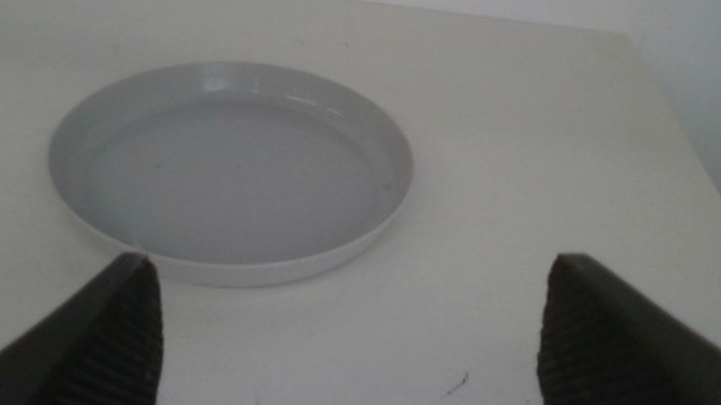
Q: How far must the arm move sideways so the gripper is aligned with the grey bowl @ (233, 165)? Report lengths in centimetres. Format: JSON Count right as positive.
A: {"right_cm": -5.4}
Q: What's the along-axis gap between the gripper tips and the grey bowl @ (233, 165)? Report lengths in centimetres. Format: JSON
A: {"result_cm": 27.9}
